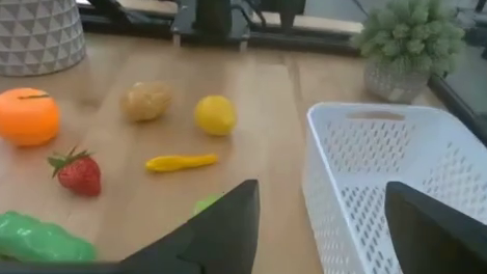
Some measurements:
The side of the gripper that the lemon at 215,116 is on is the left.
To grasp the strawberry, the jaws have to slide left.
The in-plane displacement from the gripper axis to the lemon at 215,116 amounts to 8.9 centimetres to the left and 4.1 centimetres down.
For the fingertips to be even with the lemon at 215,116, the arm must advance 25.0 centimetres.
